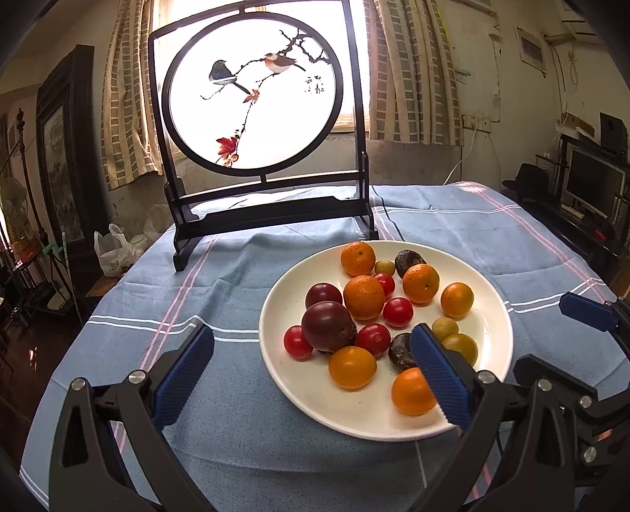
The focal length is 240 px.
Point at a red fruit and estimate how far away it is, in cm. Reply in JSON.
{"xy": [296, 344], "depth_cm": 19.8}
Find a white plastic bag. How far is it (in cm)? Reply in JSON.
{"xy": [114, 253], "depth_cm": 84.9}
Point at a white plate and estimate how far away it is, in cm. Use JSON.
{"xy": [364, 413], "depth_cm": 15.8}
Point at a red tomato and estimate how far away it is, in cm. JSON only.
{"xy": [375, 336], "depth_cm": 19.2}
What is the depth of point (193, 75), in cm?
27.1
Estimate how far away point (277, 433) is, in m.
0.154
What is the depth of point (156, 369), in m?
0.070
